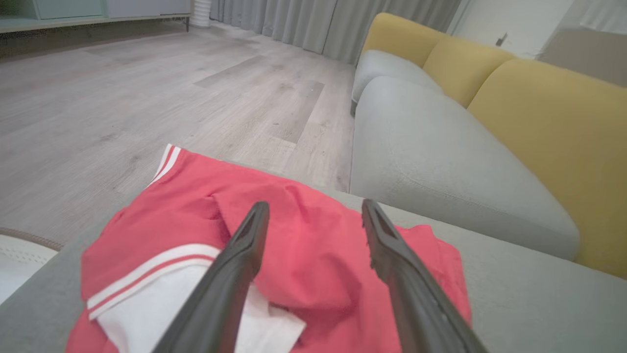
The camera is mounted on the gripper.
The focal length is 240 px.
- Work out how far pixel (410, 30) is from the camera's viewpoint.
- 2312 mm.
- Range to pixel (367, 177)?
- 661 mm.
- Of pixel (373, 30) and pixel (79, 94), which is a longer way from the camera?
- Pixel (373, 30).
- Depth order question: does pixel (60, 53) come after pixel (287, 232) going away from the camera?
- Yes.
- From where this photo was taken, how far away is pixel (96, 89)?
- 1113 mm.
